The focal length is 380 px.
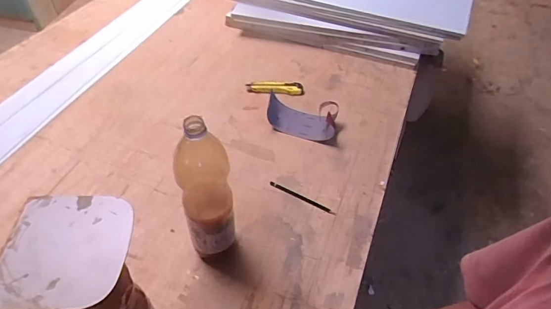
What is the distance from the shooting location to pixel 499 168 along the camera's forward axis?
79.32 inches

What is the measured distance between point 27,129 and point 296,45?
2.667 ft

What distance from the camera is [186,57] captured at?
3.995 ft

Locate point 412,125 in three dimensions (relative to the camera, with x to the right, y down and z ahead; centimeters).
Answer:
(73.9, -15.9, 207.3)

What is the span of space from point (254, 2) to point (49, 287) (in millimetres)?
1097

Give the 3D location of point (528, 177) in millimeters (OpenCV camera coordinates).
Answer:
(1300, 118, 1968)

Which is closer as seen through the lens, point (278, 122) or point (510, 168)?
point (278, 122)

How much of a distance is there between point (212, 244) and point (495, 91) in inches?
88.63

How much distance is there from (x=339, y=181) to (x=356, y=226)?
122 millimetres

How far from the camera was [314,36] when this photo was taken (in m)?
1.232

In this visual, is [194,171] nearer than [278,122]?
Yes

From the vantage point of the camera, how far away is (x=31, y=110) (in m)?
1.039

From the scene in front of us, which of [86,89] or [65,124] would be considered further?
[86,89]

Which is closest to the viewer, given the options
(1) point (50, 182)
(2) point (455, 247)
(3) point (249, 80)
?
(1) point (50, 182)

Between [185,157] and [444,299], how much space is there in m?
1.391

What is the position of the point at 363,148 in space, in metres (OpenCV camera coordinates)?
(0.221, -0.014, 0.961)

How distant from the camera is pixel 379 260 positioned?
5.793 feet

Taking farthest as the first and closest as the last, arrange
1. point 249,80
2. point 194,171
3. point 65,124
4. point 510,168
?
point 510,168, point 249,80, point 65,124, point 194,171

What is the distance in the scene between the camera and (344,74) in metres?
1.176

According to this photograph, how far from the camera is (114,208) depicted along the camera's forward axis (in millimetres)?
428

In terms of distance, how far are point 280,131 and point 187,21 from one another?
25.35 inches

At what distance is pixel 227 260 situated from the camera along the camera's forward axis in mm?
761

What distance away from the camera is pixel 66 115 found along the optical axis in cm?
104.5
